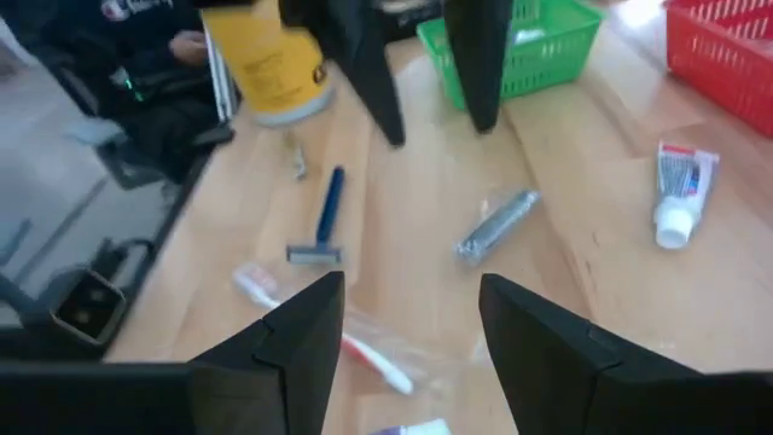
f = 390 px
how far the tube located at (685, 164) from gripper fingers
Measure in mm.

244 millimeters

